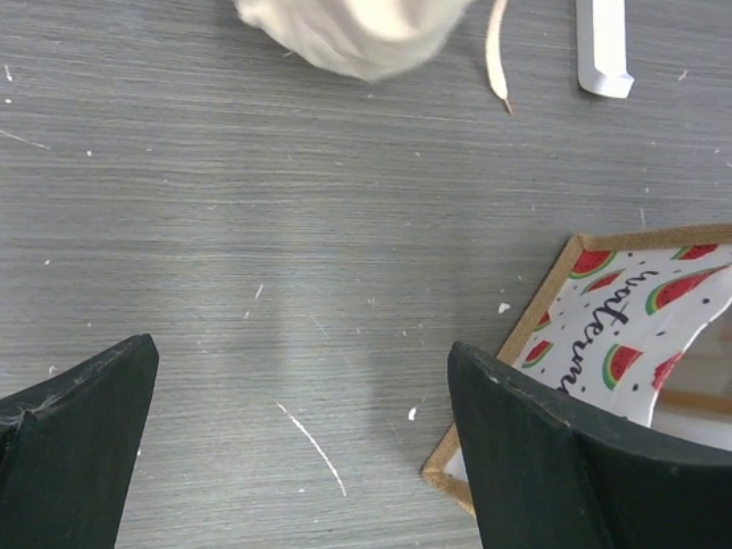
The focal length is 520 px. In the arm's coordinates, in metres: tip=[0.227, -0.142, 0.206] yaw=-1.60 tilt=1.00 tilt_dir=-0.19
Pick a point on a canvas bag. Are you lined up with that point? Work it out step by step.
Canvas bag: at (368, 25)
Where the gripper would land if lowered vertically: (230, 346)
Gap right in the picture ≈ 0.054 m
Gap up in the picture ≈ 0.164 m
Picture right, in the arm's axes = (cos(yaw), sin(yaw)) = (cos(-1.60), sin(-1.60)) = (-0.029, -1.000)
Picture up, in the arm's axes = (-sin(yaw), cos(yaw)) = (1.000, -0.029)
Move = gap right × picture right + gap up × picture up = 0.054 × (-0.029, -1.000) + 0.164 × (1.000, -0.029) = (0.162, -0.059) m
Target = tip + move = (0.227, -0.142) + (0.162, -0.059) = (0.389, -0.201) m
Length of the move = √(0.162² + (-0.059)²) = 0.172 m
Lined up (within 0.02 m)? 0.172 ≥ 0.02, so no
